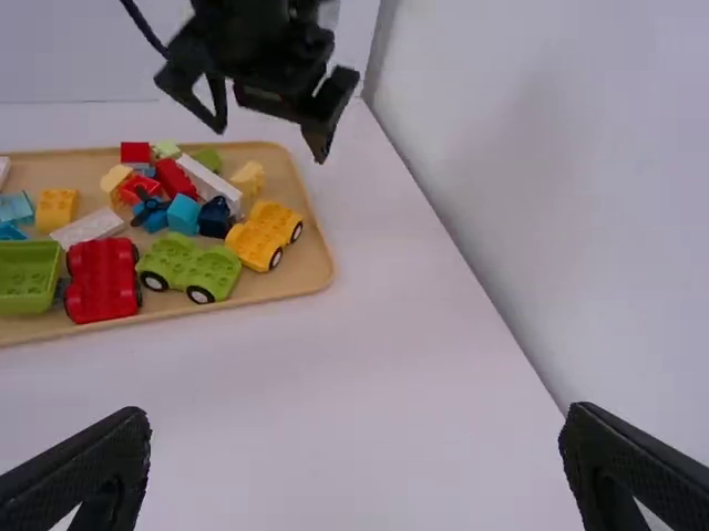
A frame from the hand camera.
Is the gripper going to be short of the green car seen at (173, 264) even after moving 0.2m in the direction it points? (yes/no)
Yes
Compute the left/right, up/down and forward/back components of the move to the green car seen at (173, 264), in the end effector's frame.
18.6cm left, 11.3cm down and 32.5cm forward
